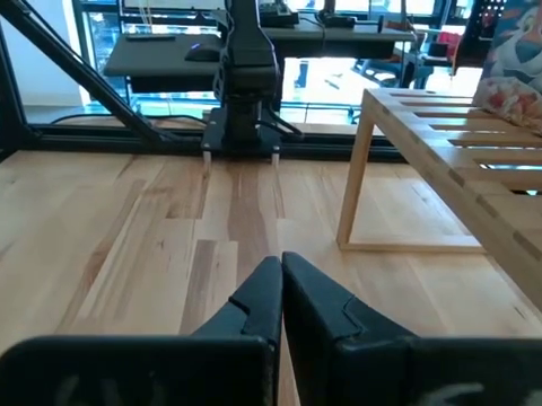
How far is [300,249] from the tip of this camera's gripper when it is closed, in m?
0.29

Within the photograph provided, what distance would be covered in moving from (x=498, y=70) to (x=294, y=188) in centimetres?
28.6

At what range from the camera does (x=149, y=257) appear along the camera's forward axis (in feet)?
1.20

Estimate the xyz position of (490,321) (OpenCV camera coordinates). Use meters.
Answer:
(0.190, 0.103, 0.328)

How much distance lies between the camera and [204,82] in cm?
86.1

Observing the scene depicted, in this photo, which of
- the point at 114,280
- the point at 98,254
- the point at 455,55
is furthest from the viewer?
the point at 455,55

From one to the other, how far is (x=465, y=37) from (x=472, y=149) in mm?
2257

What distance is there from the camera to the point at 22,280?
32.3 cm

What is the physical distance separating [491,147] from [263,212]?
271 millimetres

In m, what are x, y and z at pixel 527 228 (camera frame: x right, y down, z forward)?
(0.097, 0.010, 0.144)

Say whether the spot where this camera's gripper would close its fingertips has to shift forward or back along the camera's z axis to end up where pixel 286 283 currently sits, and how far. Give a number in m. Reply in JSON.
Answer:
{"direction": "back", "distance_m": 0.025}

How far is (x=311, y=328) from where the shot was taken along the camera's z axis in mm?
72

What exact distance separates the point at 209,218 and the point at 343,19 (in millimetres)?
799

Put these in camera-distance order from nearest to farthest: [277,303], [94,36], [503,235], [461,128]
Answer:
1. [277,303]
2. [503,235]
3. [461,128]
4. [94,36]

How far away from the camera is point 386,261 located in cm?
39.1

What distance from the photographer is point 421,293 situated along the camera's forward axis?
353 millimetres

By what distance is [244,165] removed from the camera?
0.57 metres

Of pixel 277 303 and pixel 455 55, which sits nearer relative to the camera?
pixel 277 303

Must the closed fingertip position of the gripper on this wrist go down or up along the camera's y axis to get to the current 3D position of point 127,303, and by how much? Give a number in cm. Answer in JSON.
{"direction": "down", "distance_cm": 7.0}

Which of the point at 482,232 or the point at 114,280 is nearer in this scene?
the point at 482,232

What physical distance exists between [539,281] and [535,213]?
0.114 ft

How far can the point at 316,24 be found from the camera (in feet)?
3.20

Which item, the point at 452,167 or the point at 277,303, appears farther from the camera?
the point at 452,167

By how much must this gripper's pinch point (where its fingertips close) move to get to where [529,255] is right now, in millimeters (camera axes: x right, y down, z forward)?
(89, 1, 27)

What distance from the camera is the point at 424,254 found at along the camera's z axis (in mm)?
406

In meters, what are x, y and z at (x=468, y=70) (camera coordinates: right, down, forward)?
(1.145, -0.775, 2.194)

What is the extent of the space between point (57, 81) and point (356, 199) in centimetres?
326.2
